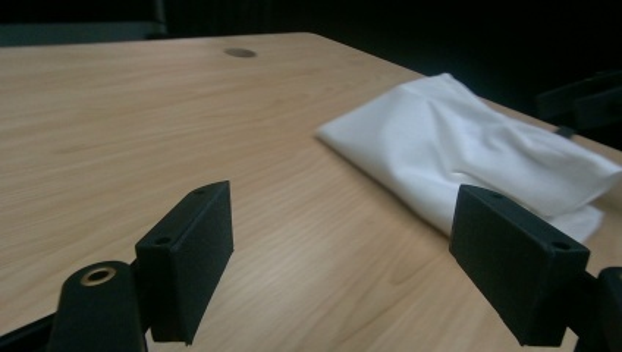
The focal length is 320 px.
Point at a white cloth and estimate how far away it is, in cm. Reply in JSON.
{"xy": [424, 137], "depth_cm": 26.9}
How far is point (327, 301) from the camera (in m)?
0.165
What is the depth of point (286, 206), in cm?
22.0
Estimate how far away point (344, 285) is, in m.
0.175
